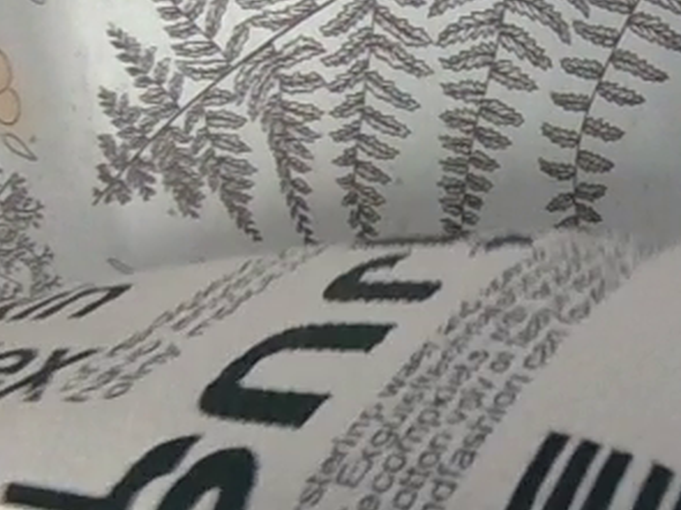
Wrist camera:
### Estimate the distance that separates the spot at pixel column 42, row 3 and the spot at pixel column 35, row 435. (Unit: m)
roughly 0.132 m

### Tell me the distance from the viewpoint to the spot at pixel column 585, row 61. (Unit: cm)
Close to 14.6 cm.

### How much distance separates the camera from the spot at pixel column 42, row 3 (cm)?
It's about 21.2 cm away.

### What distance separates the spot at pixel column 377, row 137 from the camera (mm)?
Depth: 170 mm.

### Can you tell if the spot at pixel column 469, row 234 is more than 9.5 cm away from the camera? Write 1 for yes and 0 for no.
1

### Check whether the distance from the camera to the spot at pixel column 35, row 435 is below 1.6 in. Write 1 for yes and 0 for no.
0

